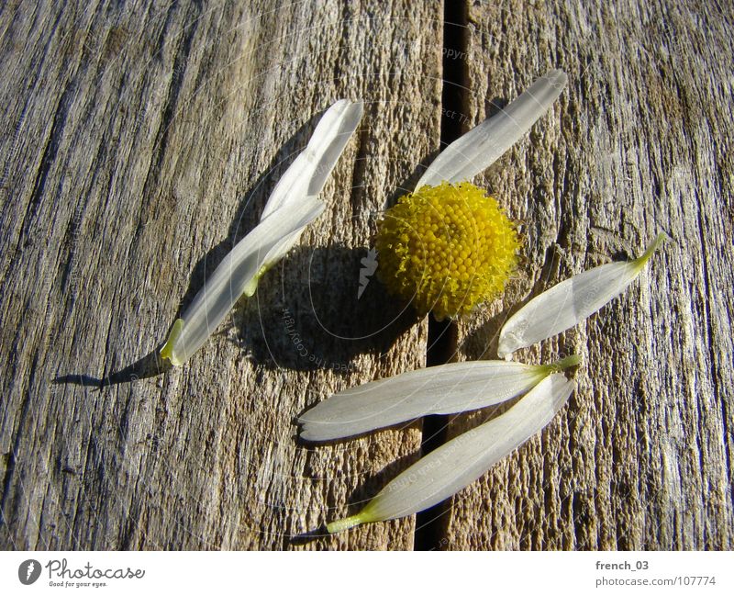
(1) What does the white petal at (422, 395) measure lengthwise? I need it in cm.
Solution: 2.0 cm
